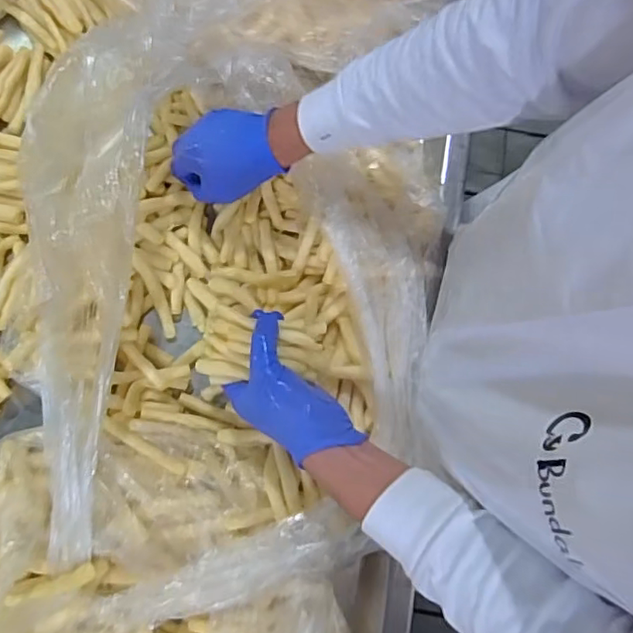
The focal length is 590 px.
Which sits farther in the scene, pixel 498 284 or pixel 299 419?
pixel 299 419

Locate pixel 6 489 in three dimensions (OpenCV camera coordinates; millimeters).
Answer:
(-288, 159, 537)

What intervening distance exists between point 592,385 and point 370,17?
496 mm

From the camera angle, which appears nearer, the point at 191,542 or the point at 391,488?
the point at 391,488

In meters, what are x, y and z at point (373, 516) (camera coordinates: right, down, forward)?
(0.041, 0.149, 0.459)

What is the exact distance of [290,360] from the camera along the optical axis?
53.1cm

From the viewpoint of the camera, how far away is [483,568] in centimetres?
42.3

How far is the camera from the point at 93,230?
49.1cm

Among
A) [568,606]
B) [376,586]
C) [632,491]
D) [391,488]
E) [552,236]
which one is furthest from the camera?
[376,586]

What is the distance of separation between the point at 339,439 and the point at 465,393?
10.7 cm

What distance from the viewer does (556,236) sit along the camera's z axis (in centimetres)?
34.3

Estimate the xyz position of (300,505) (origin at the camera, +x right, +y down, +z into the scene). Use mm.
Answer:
(-18, 180, 577)

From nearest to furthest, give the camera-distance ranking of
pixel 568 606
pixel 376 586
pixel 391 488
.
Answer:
pixel 568 606 < pixel 391 488 < pixel 376 586

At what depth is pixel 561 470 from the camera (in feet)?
1.05

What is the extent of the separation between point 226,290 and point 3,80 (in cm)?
36.1

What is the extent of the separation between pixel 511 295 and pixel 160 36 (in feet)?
1.31

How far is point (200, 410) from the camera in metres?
0.62

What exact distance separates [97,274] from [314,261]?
0.756 ft

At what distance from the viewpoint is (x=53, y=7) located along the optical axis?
0.65 m

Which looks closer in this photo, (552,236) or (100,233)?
(552,236)

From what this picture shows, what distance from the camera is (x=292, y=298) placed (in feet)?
2.05

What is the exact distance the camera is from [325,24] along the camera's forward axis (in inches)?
25.38

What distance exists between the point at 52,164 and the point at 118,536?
35.8cm
